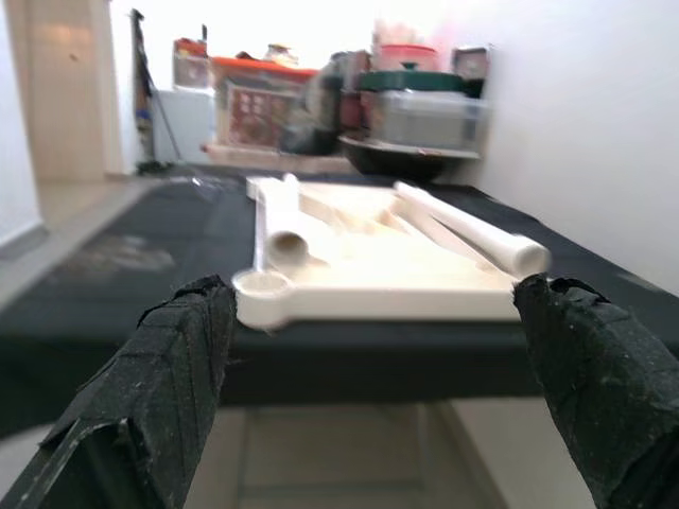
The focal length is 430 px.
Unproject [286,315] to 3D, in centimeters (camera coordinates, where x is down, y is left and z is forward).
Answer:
(6.6, 5.4, 44.4)

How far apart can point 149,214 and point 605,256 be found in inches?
32.24

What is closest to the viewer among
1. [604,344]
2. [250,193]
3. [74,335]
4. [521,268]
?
[604,344]

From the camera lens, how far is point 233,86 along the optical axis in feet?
4.88

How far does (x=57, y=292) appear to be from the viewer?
0.46 m

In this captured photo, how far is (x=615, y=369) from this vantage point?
0.07 metres

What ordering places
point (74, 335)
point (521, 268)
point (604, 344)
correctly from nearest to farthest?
point (604, 344), point (74, 335), point (521, 268)

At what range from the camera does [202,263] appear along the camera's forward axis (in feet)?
1.86

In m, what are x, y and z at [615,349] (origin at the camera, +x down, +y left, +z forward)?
(0.016, -0.045, 0.070)

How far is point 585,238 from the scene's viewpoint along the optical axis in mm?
849

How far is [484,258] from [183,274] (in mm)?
413

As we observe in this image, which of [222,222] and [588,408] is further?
[222,222]

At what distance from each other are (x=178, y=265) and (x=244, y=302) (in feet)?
0.55

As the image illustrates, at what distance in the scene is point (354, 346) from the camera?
0.43 m

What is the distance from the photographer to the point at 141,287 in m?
0.49

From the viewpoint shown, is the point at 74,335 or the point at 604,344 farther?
the point at 74,335

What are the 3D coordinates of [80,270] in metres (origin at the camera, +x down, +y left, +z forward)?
(0.023, 0.306, 0.509)

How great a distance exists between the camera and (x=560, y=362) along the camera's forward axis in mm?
84

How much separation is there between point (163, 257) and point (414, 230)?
1.359 ft

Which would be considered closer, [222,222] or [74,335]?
[74,335]

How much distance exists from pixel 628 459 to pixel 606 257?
0.86 meters

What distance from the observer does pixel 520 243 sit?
0.57 meters

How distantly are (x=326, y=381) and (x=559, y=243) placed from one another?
0.62m
